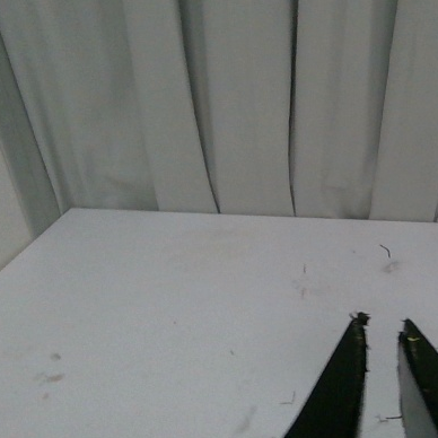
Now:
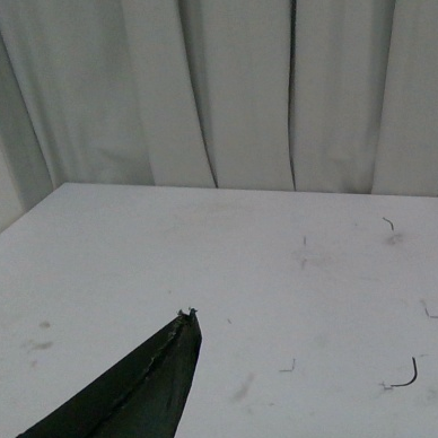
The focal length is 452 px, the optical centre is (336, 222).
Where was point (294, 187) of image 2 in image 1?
[293, 213]
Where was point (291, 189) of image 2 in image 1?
[291, 214]
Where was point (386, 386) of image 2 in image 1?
[382, 419]
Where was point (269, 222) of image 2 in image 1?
[269, 250]
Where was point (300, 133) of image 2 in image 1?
[300, 163]
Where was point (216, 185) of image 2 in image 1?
[218, 211]
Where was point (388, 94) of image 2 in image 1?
[386, 127]
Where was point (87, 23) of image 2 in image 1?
[95, 59]
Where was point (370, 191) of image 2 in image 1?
[368, 216]
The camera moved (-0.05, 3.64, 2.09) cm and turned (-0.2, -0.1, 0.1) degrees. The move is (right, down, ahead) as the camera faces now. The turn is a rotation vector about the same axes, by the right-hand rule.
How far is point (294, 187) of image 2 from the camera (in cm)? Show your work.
In image 1: (293, 213)
Lens distortion: small
Without the rotation = (293, 213) rotated by (0.2, 0.1, -0.1) degrees = (294, 211)
Shift in y = 211 − 187 = 24 px
Pixels from centre = 211 − 222 = -11 px
Depth = (focal length × move down − pixels from centre × move ahead) ÷ shift = (452 × 3.64 − (-11) × 2.09) ÷ 24 = (1645.28 − (-22.99)) ÷ 24 = 1668.27 ÷ 24 = 69.5 cm
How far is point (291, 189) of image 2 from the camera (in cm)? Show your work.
In image 1: (291, 214)
Lens distortion: small
Without the rotation = (291, 214) rotated by (0.2, 0.1, -0.1) degrees = (292, 213)
Shift in y = 213 − 189 = 24 px
Pixels from centre = 213 − 222 = -9 px
Depth = (focal length × move down − pixels from centre × move ahead) ÷ shift = (452 × 3.64 − (-9) × 2.09) ÷ 24 = (1645.28 − (-18.81)) ÷ 24 = 1664.09 ÷ 24 = 69.3 cm
